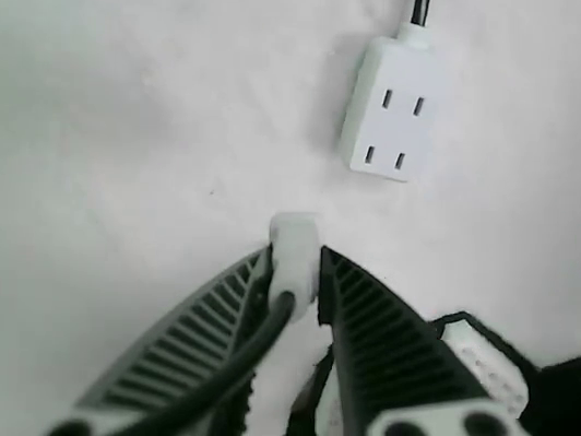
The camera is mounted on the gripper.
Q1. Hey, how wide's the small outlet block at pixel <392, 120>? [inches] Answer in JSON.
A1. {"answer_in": 1.2}

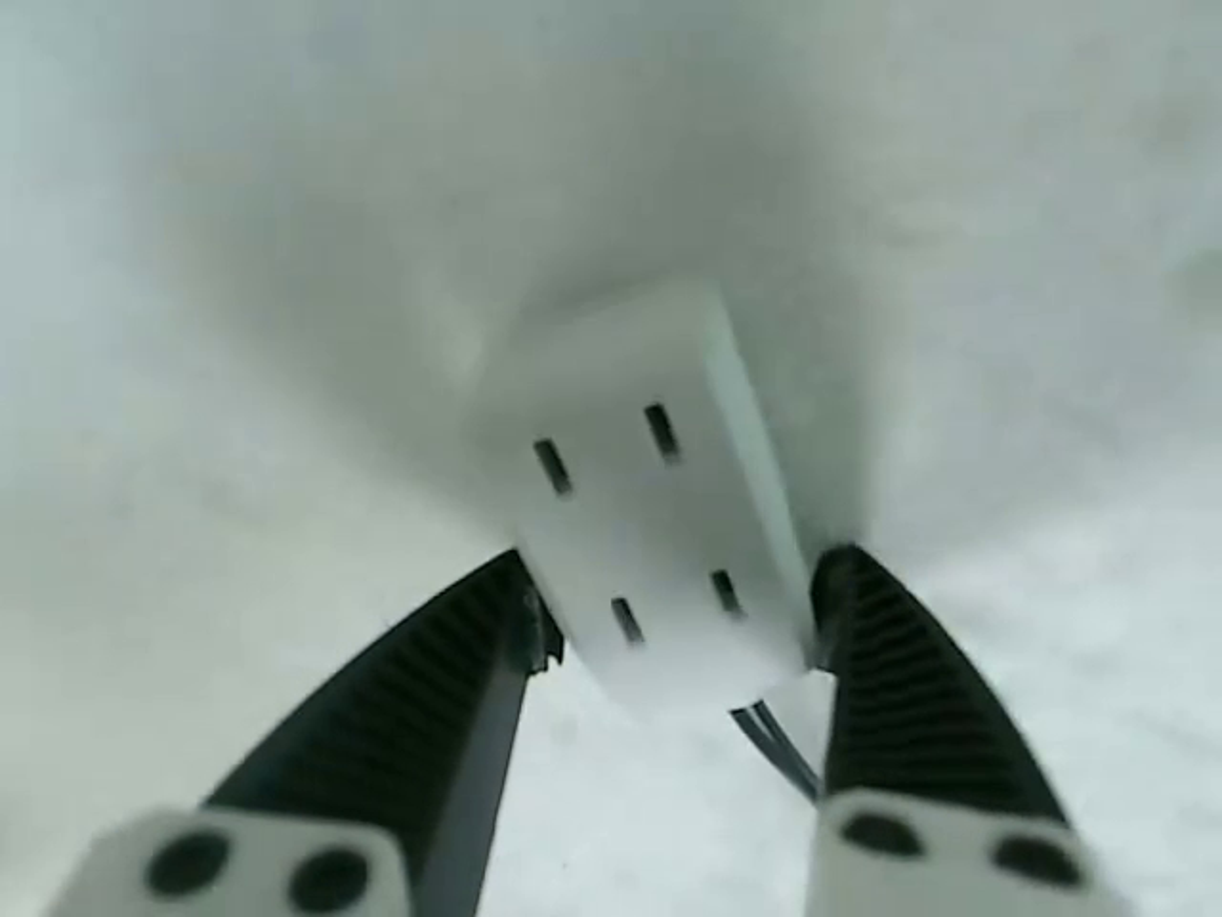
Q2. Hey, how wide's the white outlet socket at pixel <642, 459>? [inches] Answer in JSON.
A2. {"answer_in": 1.3}

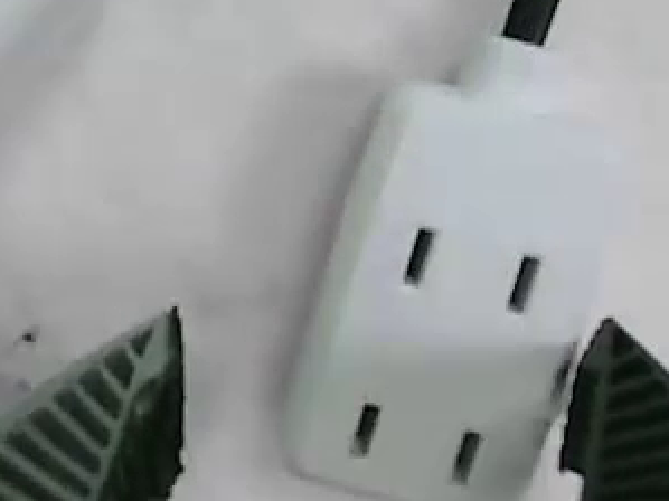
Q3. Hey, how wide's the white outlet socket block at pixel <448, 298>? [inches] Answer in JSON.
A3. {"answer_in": 1.2}

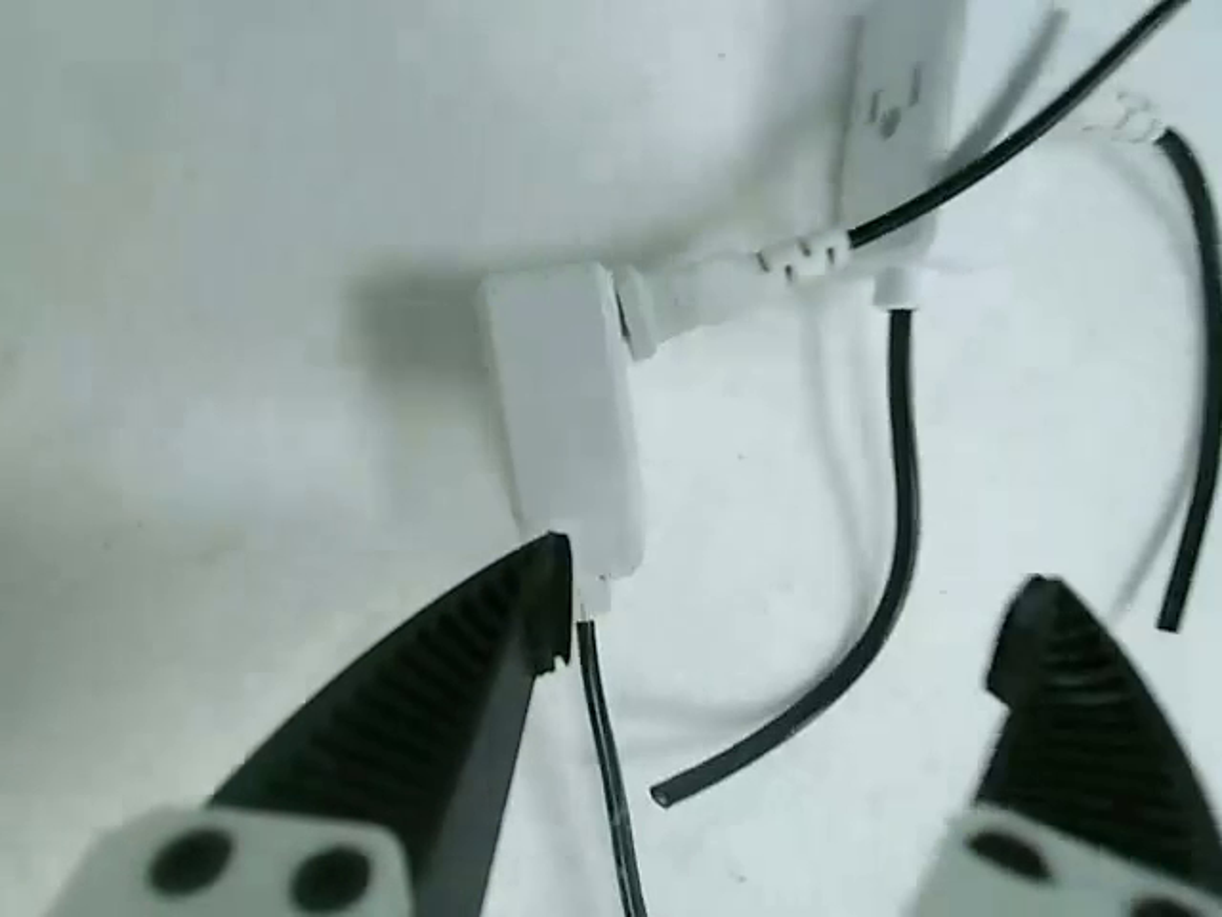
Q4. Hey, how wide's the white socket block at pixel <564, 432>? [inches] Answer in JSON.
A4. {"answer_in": 1.0}

